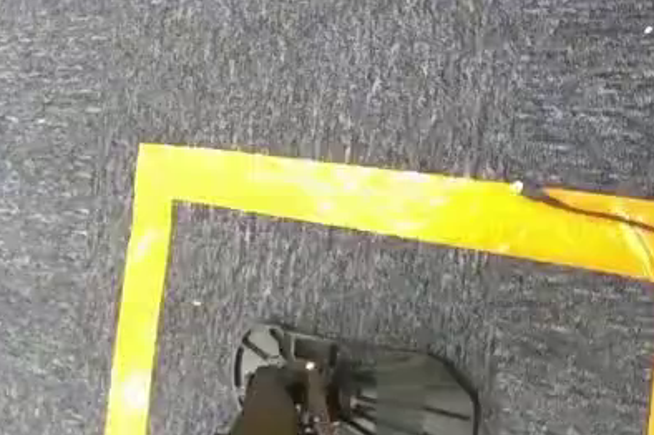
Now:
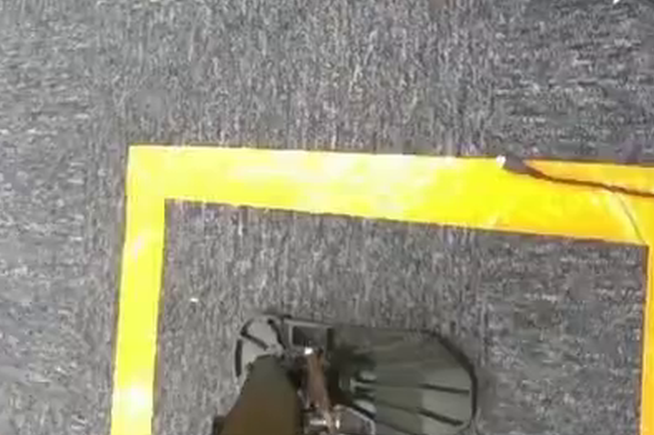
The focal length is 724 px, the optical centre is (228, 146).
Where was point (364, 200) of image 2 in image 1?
[375, 215]
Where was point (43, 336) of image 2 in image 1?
[43, 327]
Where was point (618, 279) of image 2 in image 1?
[631, 315]
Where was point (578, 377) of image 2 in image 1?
[584, 411]
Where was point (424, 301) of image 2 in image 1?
[430, 322]
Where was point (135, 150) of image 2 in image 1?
[145, 147]
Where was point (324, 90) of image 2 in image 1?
[341, 101]
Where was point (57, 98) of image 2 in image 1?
[69, 90]
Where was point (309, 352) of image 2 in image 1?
[311, 367]
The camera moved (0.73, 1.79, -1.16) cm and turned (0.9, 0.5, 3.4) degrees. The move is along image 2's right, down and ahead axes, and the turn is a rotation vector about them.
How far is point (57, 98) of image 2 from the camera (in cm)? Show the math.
In image 1: (69, 90)
Lens distortion: small
With the camera's turn undone = (69, 90) rotated by (-0.9, -0.5, -3.4) degrees = (60, 111)
Shift in y = 111 - 98 = 13 px
Pixels from centre = 111 - 146 = -35 px
Depth = (focal length · move down - pixels from centre · move ahead) / shift = (724 · 1.79 - (-35) · (-1.16)) / 13 = (1295.96 - 40.6) / 13 = 1255.36 / 13 = 96.6 cm
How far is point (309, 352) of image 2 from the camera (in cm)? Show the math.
In image 1: (311, 367)
Lens distortion: small
With the camera's turn undone = (311, 367) rotated by (-0.9, -0.5, -3.4) degrees = (318, 374)
Shift in y = 374 - 352 = 22 px
Pixels from centre = 374 - 146 = 228 px
Depth = (focal length · move down - pixels from centre · move ahead) / shift = (724 · 1.79 - 228 · (-1.16)) / 22 = (1295.96 - (-264.48)) / 22 = 1560.44 / 22 = 70.9 cm
